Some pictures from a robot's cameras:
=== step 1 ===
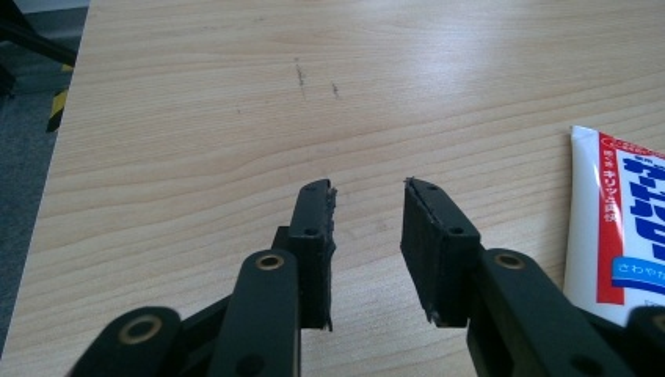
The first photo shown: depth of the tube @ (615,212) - 5.7 in
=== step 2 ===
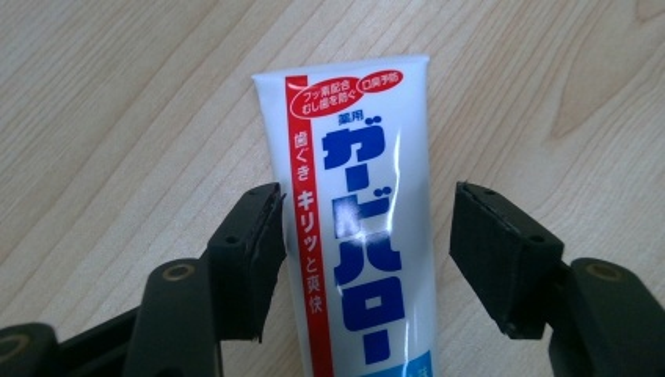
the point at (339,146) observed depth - 4.2 in
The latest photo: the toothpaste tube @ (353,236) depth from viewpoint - 4.0 in
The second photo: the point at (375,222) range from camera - 4.0 in
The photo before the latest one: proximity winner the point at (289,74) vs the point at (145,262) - the point at (145,262)
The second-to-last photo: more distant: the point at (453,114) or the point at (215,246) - the point at (453,114)
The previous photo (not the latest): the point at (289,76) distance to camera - 9.1 in
